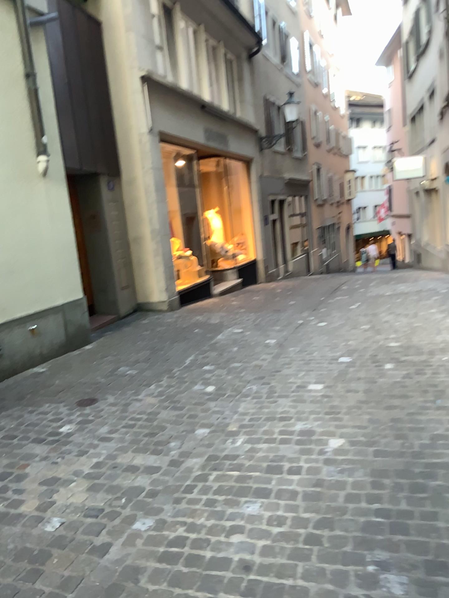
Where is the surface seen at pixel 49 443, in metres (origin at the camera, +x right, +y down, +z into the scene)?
(-1.10, 0.95, 3.14)

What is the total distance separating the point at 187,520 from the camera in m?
2.23

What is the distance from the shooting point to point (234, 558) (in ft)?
6.39

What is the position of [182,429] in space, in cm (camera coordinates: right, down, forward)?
(-27, 89, 323)

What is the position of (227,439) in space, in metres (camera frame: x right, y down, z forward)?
(0.02, 0.89, 3.03)

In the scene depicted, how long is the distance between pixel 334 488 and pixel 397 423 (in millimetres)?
809

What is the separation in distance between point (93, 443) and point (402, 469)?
1.81 m

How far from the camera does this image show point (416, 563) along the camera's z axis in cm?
181

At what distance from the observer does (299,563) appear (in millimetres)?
1877

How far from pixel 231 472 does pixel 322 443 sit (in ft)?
1.82

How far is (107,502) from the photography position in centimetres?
244

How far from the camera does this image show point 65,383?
14.1 feet

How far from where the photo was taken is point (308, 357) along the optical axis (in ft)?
14.9

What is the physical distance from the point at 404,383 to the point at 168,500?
1.99 m

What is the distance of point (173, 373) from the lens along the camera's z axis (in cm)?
440

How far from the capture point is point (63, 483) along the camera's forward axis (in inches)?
104

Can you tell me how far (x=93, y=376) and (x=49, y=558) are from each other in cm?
244
